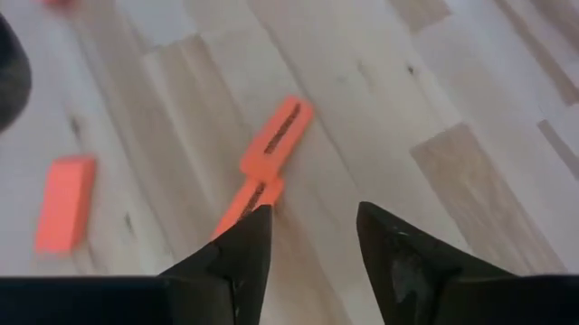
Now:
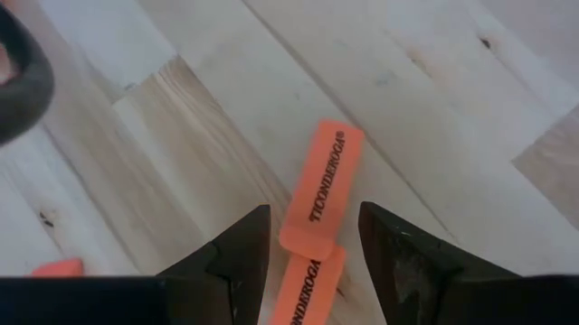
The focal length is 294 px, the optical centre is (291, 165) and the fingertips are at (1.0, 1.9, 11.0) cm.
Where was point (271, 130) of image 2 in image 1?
[252, 95]
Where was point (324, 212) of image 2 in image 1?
[275, 150]
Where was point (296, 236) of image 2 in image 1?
[252, 162]
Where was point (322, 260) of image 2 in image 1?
[267, 182]
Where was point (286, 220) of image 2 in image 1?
[247, 152]
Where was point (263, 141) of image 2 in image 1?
[244, 100]
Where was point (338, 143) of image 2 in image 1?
[295, 110]
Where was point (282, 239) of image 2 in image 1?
[242, 165]
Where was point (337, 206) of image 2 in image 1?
[285, 149]
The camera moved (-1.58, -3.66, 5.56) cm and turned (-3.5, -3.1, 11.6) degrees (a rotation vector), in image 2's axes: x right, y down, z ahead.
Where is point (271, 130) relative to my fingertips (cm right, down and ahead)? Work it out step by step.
Match in image 1: (252, 95)
Lens distortion: small
With the camera's turn undone = (252, 95) rotated by (3.5, 3.1, -11.6) degrees = (252, 84)
Parallax in y = 84 - 130 = -46 px
Pixels from centre = 84 - 165 = -81 px
Depth = (focal length × move down - pixels from centre × move ahead) / parallax = (294 × (-3.66) - (-81) × 5.56) / (-46) = (-1076.04 - (-450.36)) / (-46) = -625.68 / (-46) = 13.6 cm
Right of the camera = (x - centre x) × depth / focal length = (271 - 291) × 13.6 / 294 = -0.9 cm
Down from the camera = (y - centre y) × depth / focal length = (130 - 165) × 13.6 / 294 = -1.6 cm
Offset = (right, down, depth) - fingertips = (-0.9, -1.6, 13.6) - (1.0, 1.9, 11.0) = (-1.9, -3.5, 2.6) cm
Between the fingers? no
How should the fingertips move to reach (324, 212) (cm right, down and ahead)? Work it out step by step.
Match in image 1: (275, 150)
Lens distortion: small
With the camera's turn undone = (275, 150) rotated by (3.5, 3.1, -11.6) degrees = (286, 134)
Parallax in y = 134 - 212 = -78 px
Pixels from centre = 134 - 165 = -31 px
Depth = (focal length × move down - pixels from centre × move ahead) / parallax = (294 × (-3.66) - (-31) × 5.56) / (-78) = (-1076.04 - (-172.36)) / (-78) = -903.68 / (-78) = 11.6 cm
Right of the camera = (x - centre x) × depth / focal length = (324 - 291) × 11.6 / 294 = 1.3 cm
Down from the camera = (y - centre y) × depth / focal length = (212 - 165) × 11.6 / 294 = 1.9 cm
Offset = (right, down, depth) - fingertips = (1.3, 1.9, 11.6) - (1.0, 1.9, 11.0) = (0.3, 0.0, 0.6) cm
Between the fingers? maybe
